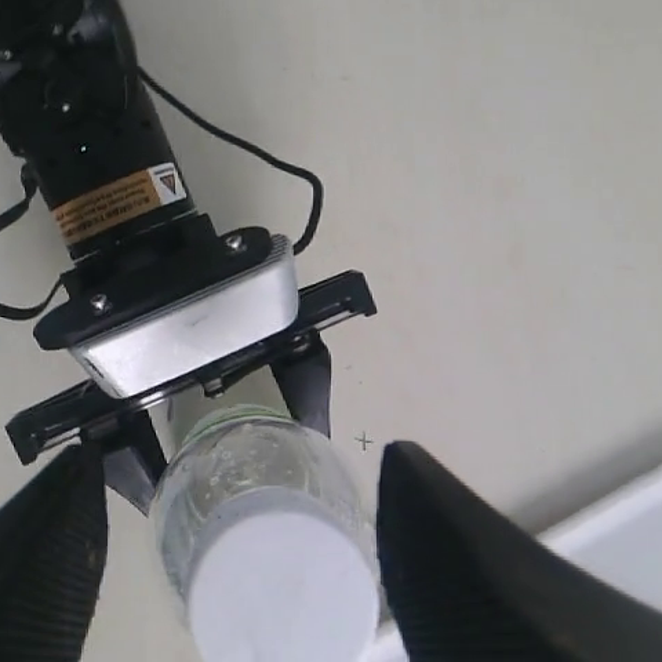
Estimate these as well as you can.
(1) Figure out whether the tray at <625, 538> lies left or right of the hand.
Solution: right
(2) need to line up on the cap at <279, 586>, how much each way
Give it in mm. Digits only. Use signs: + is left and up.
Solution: [-7, -25]
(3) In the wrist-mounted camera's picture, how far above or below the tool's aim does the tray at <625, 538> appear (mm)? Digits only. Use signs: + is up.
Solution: -176
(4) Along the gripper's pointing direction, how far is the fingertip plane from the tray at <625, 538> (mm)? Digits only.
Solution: 200
